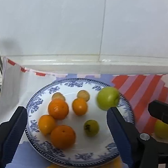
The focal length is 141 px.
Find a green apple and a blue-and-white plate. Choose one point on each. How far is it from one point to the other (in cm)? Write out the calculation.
Green apple: at (107, 101), depth ≈ 26.3 cm
Blue-and-white plate: at (91, 159), depth ≈ 19.0 cm
Gap across the image ≈ 8.9 cm
Depth gap = 26.3 - 19.0 = 7.3 cm
Total distance = sqrt(gap across the image^2 + depth gap^2) = sqrt(8.9^2 + 7.3^2) = 11.5 cm
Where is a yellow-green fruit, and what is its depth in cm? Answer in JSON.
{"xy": [164, 129], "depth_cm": 19.8}
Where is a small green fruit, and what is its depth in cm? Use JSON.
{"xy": [91, 128], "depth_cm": 22.6}
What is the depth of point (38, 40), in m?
0.337
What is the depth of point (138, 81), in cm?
36.2
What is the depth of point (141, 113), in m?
0.273
